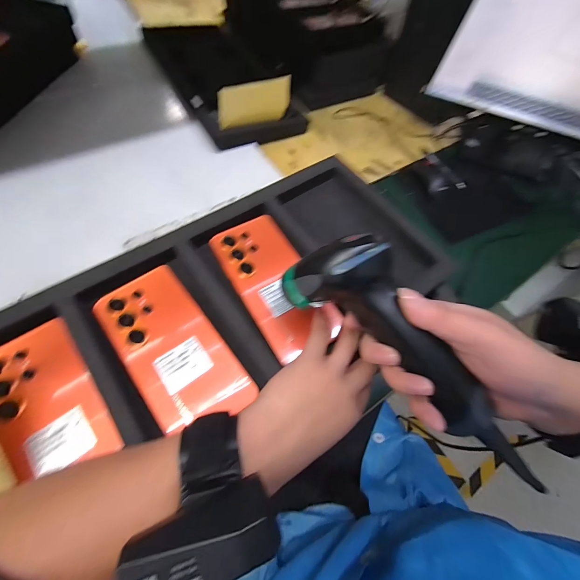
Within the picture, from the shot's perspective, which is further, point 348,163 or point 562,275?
point 562,275

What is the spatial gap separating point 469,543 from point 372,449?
0.30 m

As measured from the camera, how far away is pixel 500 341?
0.16 meters

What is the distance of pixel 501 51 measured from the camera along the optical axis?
51.1cm

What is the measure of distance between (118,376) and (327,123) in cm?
67.6

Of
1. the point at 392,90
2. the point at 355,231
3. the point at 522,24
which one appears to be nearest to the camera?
the point at 355,231

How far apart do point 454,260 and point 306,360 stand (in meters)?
0.44

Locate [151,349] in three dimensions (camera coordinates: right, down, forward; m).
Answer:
(-0.126, 0.055, 0.253)

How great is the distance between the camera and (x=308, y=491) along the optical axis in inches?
18.27

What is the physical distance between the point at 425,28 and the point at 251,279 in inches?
28.88

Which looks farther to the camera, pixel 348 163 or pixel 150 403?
pixel 348 163

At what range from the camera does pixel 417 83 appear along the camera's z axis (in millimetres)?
683

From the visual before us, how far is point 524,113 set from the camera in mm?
586

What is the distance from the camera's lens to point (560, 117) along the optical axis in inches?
22.73

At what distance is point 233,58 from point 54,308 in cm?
74.7

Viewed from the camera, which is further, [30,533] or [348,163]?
[348,163]

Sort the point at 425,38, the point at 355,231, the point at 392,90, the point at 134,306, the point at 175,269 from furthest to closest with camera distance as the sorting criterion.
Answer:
the point at 392,90 → the point at 425,38 → the point at 355,231 → the point at 175,269 → the point at 134,306

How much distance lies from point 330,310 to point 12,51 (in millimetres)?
773

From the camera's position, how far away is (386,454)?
19.36 inches

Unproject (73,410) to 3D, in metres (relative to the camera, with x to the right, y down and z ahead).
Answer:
(-0.178, 0.099, 0.227)

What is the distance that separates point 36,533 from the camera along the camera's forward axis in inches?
5.59

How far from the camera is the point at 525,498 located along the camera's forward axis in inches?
33.60

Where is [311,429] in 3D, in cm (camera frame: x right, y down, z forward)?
(1.5, 9.9, 19.6)
